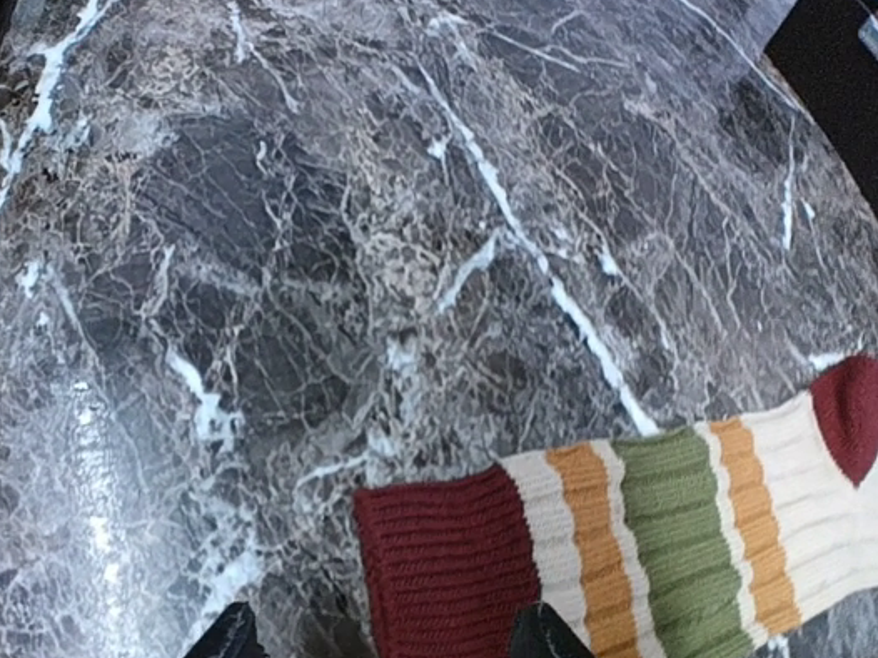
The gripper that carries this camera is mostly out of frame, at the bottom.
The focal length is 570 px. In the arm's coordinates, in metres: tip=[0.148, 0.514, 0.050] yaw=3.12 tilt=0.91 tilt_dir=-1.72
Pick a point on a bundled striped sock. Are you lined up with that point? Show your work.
Bundled striped sock: at (691, 543)
Where the gripper would land if lowered vertically: (368, 627)
Error right in the picture ≈ 0.093 m
Error up in the picture ≈ 0.016 m
Picture right, in the arm's axes = (cos(yaw), sin(yaw)) = (cos(3.12), sin(3.12)) = (-1.000, 0.022)
Picture up, in the arm's axes = (-sin(yaw), cos(yaw)) = (-0.022, -1.000)
Move = error right * picture right + error up * picture up = 0.093 * (-1.000, 0.022) + 0.016 * (-0.022, -1.000) = (-0.093, -0.014) m
Goal = tip + move = (0.148, 0.514) + (-0.093, -0.014) = (0.055, 0.500) m
Distance to move = sqrt((-0.093)^2 + (-0.014)^2) = 0.094 m
Lined up (within 0.02 m)? 0.094 >= 0.02, so no
